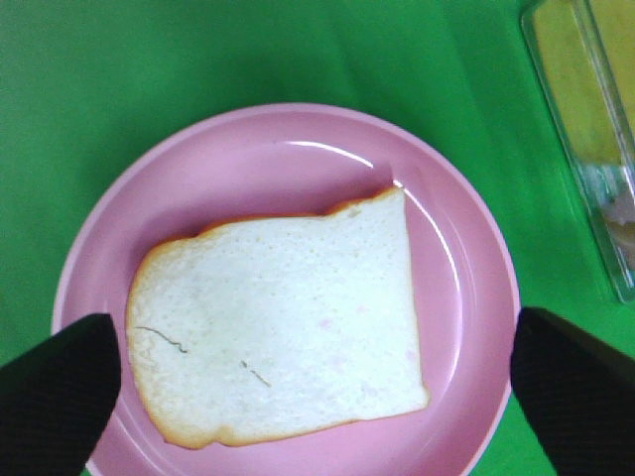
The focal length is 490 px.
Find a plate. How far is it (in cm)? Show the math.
Location: (276, 159)
Edge pixels: (58, 289), (517, 289)
Size in pixels = 517 - 58 = 459 px
Real size: about 20.9 cm
Depth = focal length * real size / size in pixels = 490 * 20.9 / 459 = 22.3 cm
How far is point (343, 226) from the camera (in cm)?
23.0
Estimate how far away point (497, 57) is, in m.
0.27
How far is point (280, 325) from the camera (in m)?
0.23
